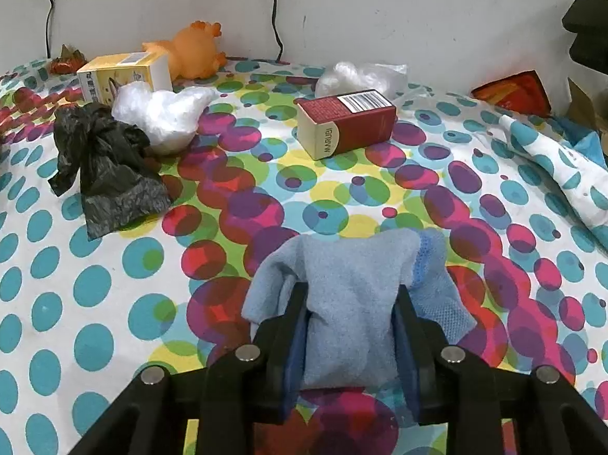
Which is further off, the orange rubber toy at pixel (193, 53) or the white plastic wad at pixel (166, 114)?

orange rubber toy

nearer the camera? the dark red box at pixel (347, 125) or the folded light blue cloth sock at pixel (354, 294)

folded light blue cloth sock

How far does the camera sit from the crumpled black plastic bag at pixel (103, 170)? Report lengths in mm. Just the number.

147

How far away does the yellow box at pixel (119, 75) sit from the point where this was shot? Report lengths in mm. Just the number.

184

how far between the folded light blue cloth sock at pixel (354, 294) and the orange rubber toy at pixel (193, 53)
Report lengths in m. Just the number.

0.258

